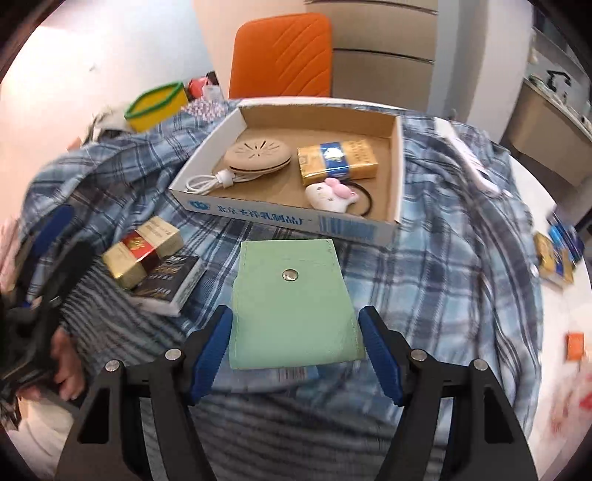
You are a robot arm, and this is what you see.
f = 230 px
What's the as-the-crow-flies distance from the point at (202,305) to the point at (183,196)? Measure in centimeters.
Approx. 12.2 cm.

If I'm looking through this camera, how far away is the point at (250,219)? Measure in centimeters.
Approx. 23.0 cm.

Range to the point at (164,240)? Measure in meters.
Approx. 0.208 m.

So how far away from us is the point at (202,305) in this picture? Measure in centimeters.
Approx. 19.8 cm.

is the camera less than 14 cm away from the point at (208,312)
No.

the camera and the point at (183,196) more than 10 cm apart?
Yes.

